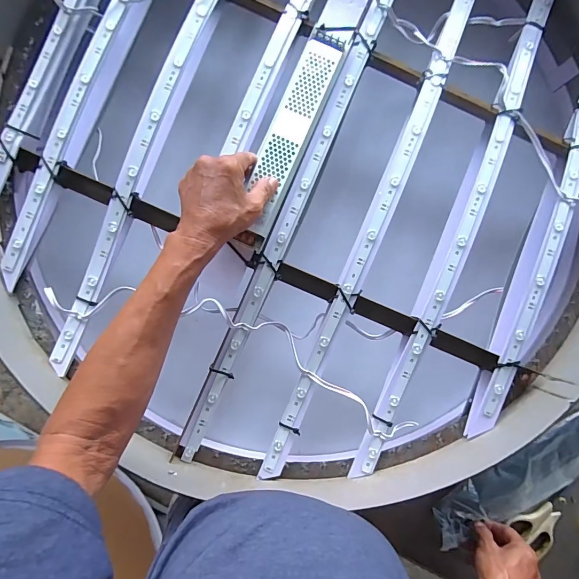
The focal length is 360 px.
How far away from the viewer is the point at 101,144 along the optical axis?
0.501m

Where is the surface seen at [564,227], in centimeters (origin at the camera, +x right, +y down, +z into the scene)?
(36.6, -8.2, 47.4)

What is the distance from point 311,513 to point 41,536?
0.796 ft

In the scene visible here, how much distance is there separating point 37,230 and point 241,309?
29.4 cm

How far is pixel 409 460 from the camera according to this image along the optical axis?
494 millimetres

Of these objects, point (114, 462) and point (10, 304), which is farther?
point (10, 304)

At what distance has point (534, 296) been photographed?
0.472 metres

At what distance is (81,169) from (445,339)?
1.848 ft

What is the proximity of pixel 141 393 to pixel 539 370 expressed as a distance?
52.8 cm

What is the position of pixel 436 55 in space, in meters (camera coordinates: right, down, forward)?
(0.204, -0.324, 0.494)

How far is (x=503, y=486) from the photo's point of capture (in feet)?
1.809

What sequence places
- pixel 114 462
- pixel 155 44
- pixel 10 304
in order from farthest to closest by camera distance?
1. pixel 155 44
2. pixel 10 304
3. pixel 114 462

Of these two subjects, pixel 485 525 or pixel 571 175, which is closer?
pixel 571 175

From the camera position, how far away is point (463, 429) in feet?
1.623

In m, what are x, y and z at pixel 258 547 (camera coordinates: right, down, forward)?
(-0.028, 0.233, 0.321)

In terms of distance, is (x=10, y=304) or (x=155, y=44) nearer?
(x=10, y=304)

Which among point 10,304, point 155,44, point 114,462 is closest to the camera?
point 114,462

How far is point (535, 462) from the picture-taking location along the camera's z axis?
0.564 meters

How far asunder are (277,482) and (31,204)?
487mm

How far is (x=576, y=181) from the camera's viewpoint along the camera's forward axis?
18.91 inches

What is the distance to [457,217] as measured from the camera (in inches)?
19.01

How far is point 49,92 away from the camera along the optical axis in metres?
0.480

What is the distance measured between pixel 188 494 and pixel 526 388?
0.471 m
